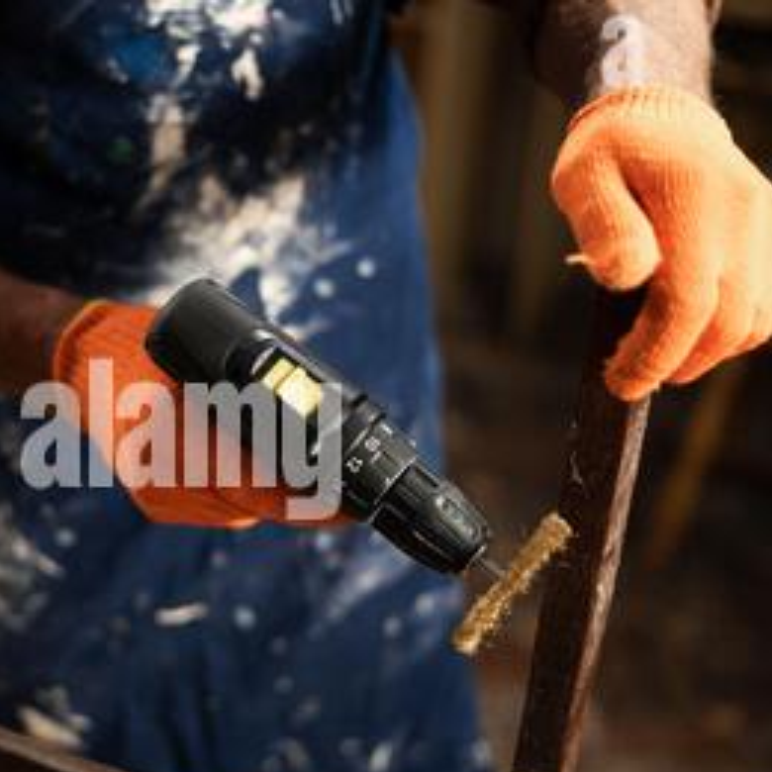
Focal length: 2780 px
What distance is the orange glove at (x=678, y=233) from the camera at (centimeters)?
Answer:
118cm
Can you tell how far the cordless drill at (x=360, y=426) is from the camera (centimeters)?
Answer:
124cm
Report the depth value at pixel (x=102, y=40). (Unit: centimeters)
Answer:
153cm
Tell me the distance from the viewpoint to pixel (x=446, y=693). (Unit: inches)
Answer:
71in
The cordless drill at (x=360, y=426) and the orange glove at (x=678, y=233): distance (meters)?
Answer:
0.16m
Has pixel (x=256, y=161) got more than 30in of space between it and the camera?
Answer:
yep
